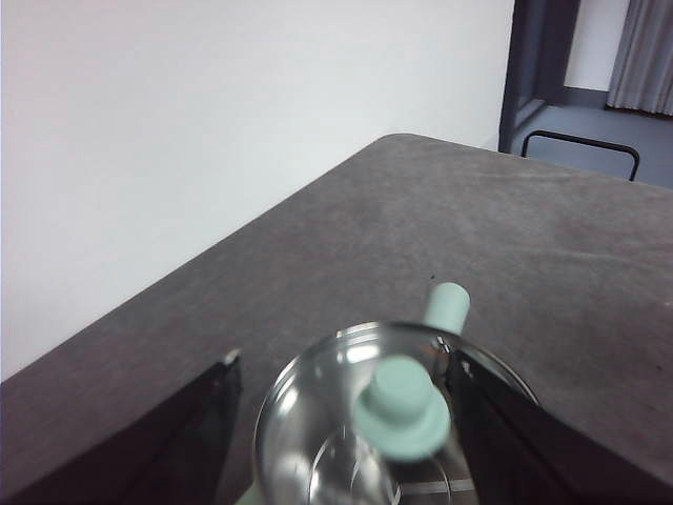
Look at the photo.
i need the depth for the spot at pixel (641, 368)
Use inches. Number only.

18.2

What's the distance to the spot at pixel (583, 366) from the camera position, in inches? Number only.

18.4

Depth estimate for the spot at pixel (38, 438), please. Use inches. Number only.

17.1

